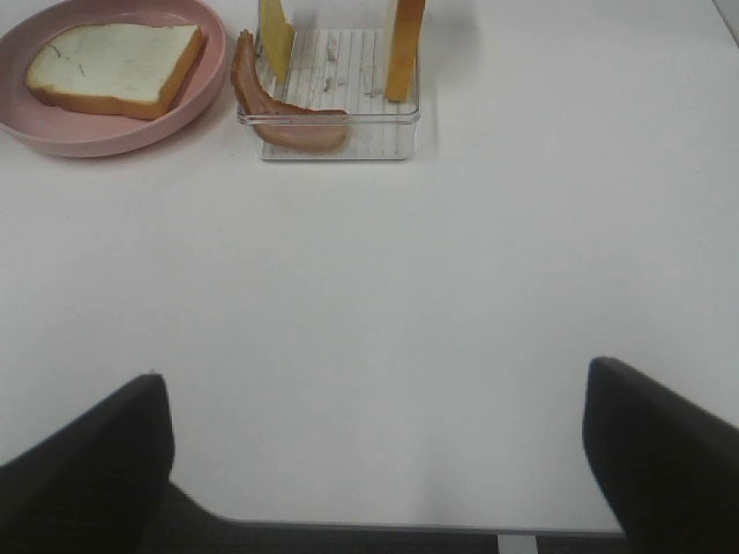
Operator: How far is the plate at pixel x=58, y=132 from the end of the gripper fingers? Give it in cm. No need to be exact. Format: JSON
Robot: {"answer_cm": 44}
